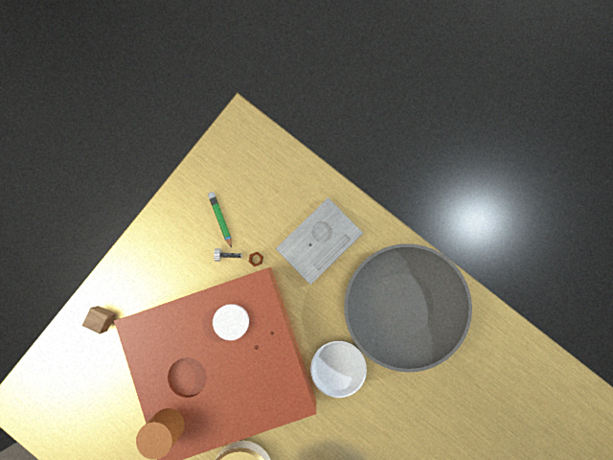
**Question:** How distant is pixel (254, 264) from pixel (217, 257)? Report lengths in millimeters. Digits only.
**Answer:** 53

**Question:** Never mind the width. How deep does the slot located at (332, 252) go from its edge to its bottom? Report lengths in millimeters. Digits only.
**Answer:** 3

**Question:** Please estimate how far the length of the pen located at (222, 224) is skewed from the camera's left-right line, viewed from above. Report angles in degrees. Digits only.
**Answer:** 69

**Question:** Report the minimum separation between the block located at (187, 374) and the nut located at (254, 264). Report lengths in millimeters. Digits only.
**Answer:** 8

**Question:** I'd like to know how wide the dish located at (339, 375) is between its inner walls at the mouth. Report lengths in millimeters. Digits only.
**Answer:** 74

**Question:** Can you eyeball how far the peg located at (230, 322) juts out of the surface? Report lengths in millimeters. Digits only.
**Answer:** 11

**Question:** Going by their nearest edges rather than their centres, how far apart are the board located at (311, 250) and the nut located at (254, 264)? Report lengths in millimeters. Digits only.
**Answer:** 21

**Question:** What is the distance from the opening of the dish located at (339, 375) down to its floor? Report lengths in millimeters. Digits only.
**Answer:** 14

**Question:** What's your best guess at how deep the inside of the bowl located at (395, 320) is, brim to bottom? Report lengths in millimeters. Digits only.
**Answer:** 43

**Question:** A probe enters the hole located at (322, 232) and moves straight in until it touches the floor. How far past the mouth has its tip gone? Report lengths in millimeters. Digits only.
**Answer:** 5

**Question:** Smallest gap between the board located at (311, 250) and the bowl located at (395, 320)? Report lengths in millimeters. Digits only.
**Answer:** 33

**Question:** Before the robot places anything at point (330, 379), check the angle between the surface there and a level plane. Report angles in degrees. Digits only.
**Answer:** 0

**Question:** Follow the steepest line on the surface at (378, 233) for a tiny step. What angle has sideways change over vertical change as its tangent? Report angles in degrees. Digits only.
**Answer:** 90

